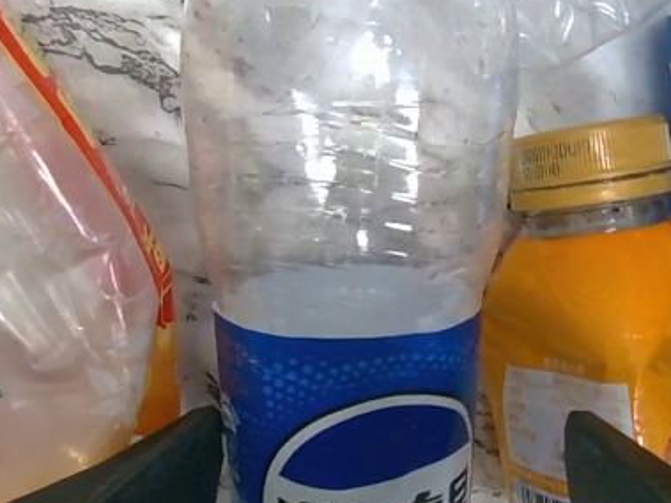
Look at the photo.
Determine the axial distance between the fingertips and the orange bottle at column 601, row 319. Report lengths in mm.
21mm
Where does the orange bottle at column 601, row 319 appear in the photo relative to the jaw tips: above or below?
above
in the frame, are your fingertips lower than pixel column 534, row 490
no
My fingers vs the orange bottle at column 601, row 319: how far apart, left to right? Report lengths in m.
0.046m right
